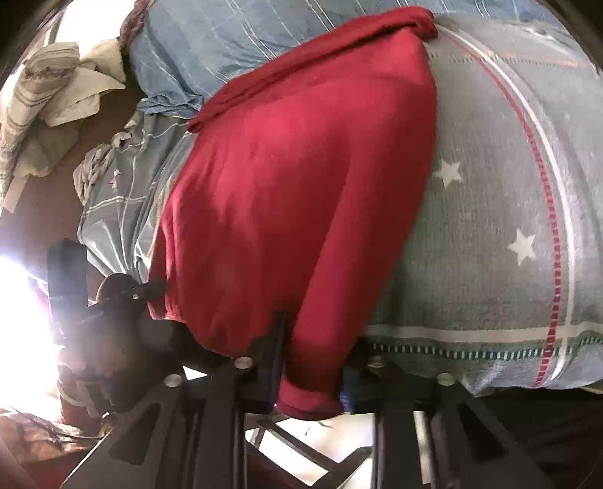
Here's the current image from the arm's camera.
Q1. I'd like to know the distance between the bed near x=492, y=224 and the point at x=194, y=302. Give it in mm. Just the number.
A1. 195

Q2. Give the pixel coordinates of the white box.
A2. Not in the image

